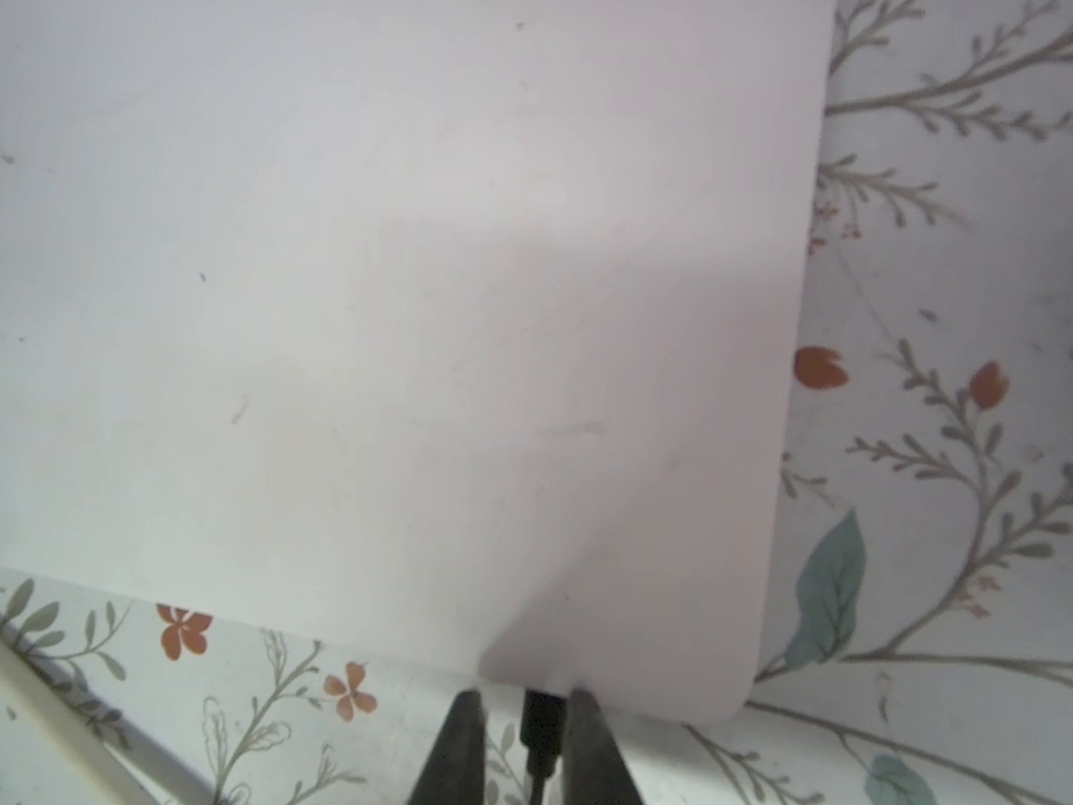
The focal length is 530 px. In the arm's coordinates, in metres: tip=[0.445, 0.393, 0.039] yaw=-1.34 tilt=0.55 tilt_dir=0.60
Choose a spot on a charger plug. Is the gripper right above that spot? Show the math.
Charger plug: pixel (543, 723)
Where the gripper would land: (533, 713)
Offset right in the image ≈ 0.003 m
Offset up in the image ≈ -0.002 m
Image right, in the arm's axes = (cos(yaw), sin(yaw)) = (cos(-1.34), sin(-1.34)) = (0.229, -0.973)
Image up, in the arm's axes = (-sin(yaw), cos(yaw)) = (0.973, 0.229)
Move = offset right · image right + offset up · image up = 0.003 · (0.229, -0.973) + (-0.002) · (0.973, 0.229) = (-0.001, -0.003) m
New position = tip + move = (0.445, 0.393) + (-0.001, -0.003) = (0.444, 0.390) m
Distance to move = √((-0.001)² + (-0.003)²) = 0.003 m
Lined up (within 0.02 m)? 0.003 < 0.02, so yes
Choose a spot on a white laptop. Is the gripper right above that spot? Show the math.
White laptop: pixel (307, 293)
Where the gripper would land: (533, 713)
Offset right in the image ≈ -0.040 m
Offset up in the image ≈ 0.074 m
Image right, in the arm's axes = (cos(yaw), sin(yaw)) = (cos(-1.34), sin(-1.34)) = (0.229, -0.973)
Image up, in the arm's axes = (-sin(yaw), cos(yaw)) = (0.973, 0.229)
Move = offset right · image right + offset up · image up = -0.040 · (0.229, -0.973) + 0.074 · (0.973, 0.229) = (0.063, 0.056) m
New position = tip + move = (0.445, 0.393) + (0.063, 0.056) = (0.508, 0.449) m
Distance to move = √(0.063² + 0.056²) = 0.084 m
Lined up (within 0.02 m)? 0.084 ≥ 0.02, so no
